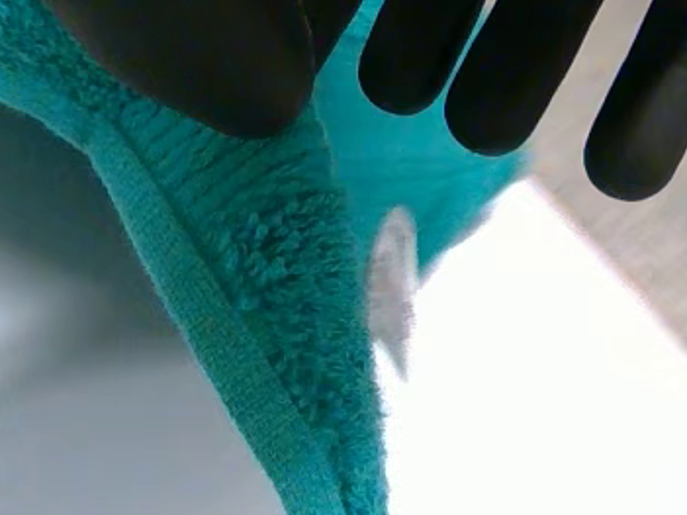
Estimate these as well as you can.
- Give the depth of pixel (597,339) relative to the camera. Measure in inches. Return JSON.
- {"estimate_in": 18.2}
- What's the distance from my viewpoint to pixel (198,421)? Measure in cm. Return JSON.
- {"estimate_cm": 22.6}
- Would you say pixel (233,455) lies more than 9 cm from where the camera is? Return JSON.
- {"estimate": true}
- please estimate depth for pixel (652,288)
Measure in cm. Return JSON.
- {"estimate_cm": 56.5}
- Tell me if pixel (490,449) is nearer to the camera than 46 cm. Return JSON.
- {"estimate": true}
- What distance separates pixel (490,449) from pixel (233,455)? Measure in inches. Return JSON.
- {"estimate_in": 4.9}
